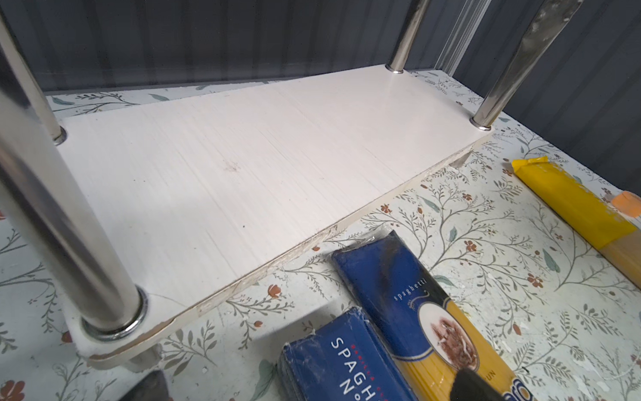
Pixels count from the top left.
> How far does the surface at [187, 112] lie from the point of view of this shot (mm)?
280 mm or so.
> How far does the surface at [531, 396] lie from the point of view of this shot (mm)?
215 mm or so.
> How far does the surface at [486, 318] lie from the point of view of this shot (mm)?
280 mm or so.
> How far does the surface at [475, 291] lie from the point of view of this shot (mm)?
299 mm or so.
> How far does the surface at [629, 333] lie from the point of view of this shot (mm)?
310 mm or so.
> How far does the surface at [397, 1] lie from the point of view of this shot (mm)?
610 mm or so.
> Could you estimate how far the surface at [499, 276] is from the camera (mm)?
Roughly 321 mm from the viewpoint.
